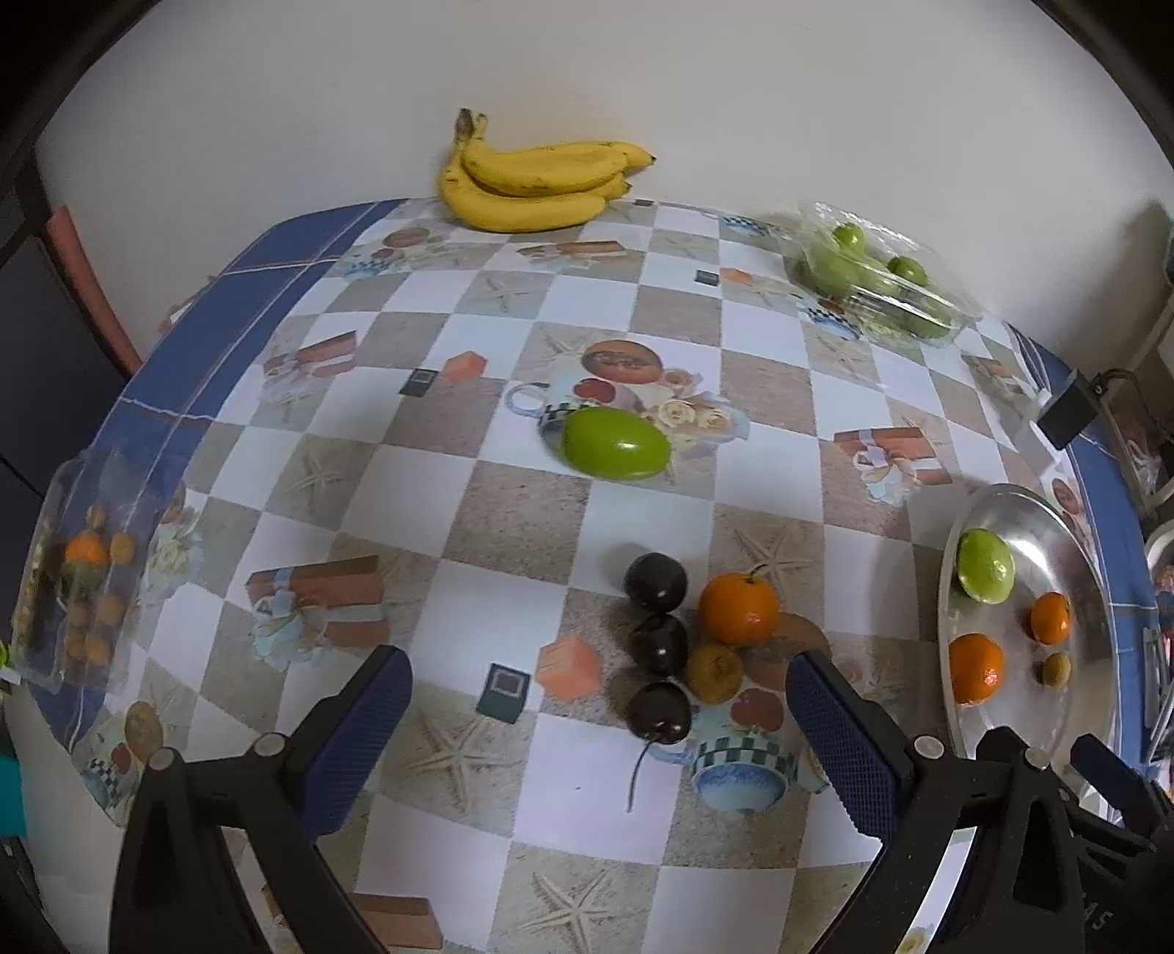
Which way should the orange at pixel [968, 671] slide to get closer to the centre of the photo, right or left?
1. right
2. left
2.

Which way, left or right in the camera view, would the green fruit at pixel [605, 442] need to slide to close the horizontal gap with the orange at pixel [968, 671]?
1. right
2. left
1.

